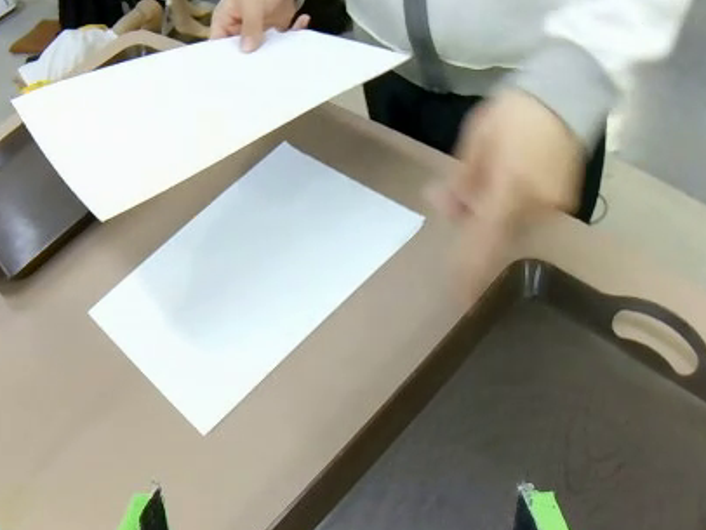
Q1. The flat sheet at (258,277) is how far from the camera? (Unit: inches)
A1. 24.2 inches

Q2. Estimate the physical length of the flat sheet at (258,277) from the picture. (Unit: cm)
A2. 29.9 centimeters

